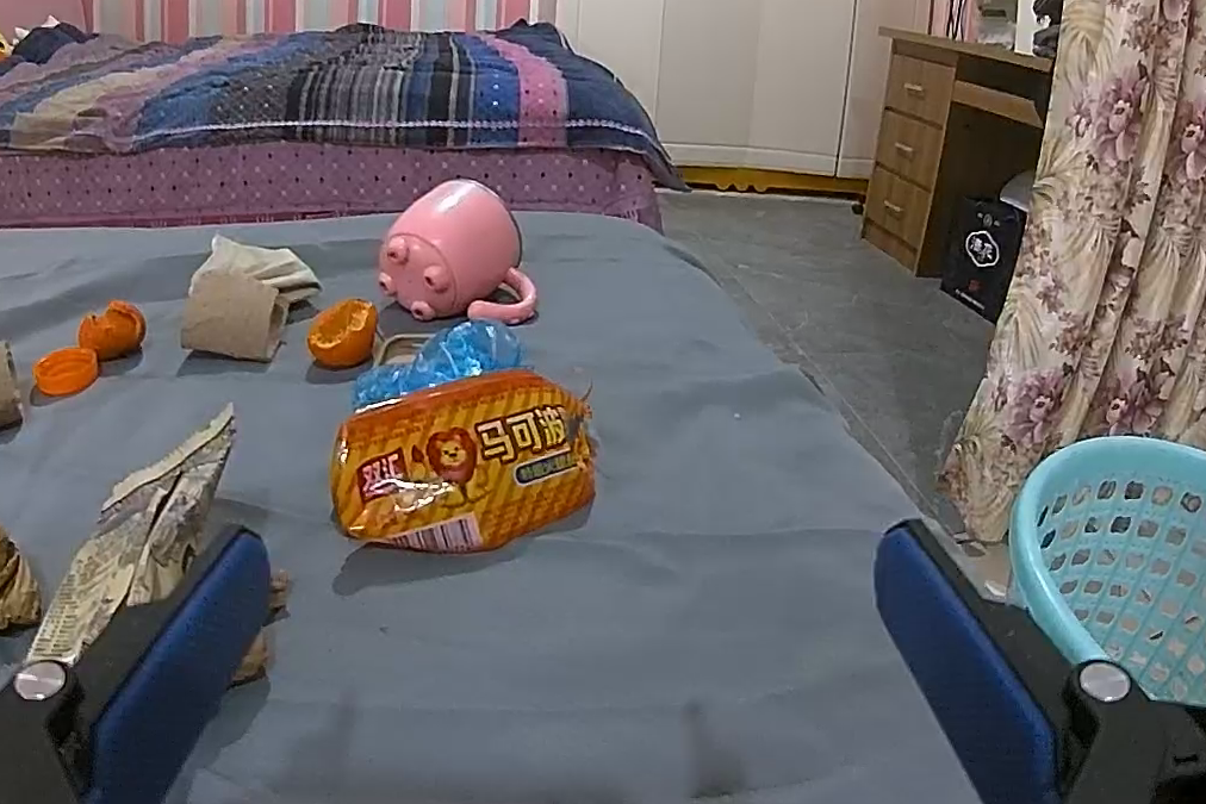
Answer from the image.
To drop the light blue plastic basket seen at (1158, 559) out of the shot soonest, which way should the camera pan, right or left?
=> left
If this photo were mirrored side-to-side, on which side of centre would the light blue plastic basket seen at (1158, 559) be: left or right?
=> left
